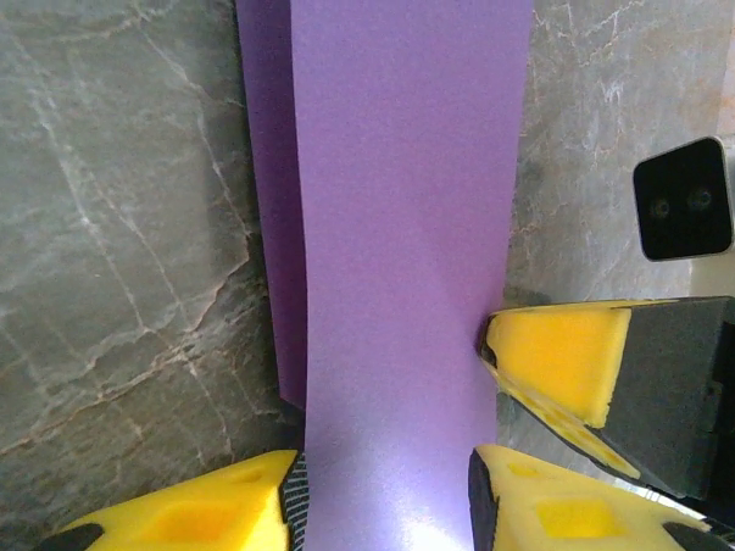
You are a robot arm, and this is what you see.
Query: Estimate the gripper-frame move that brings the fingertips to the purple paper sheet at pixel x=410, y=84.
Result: 0.4 cm to the right, then 6.8 cm up, then 4.7 cm forward
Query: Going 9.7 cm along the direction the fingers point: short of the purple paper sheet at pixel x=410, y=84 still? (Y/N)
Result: N
